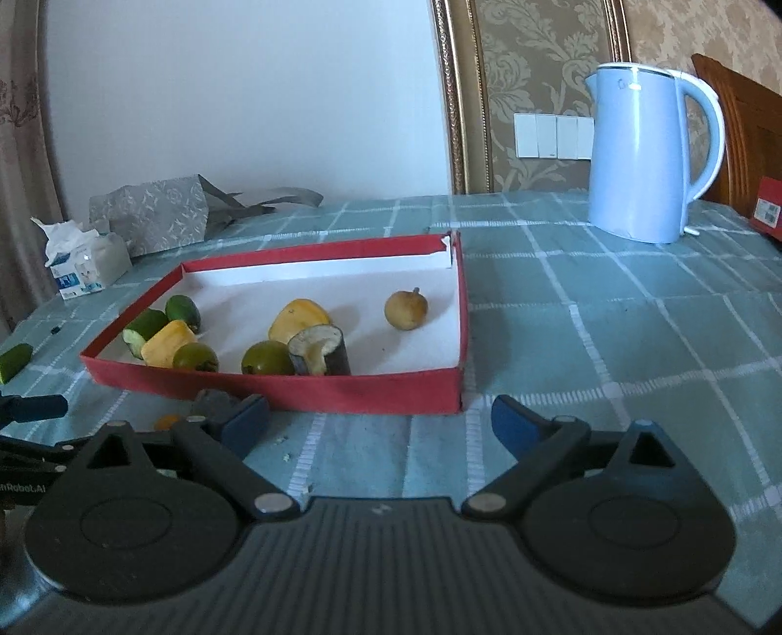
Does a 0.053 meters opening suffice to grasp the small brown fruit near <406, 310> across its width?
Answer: yes
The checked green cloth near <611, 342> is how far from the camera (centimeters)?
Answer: 22.9 centimeters
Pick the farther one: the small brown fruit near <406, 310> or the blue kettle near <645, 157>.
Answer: the blue kettle
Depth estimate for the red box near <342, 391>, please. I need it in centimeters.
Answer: 19.6 centimeters
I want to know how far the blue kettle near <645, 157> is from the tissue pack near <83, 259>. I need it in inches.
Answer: 32.4 inches
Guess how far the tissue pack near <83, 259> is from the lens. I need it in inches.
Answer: 17.3 inches
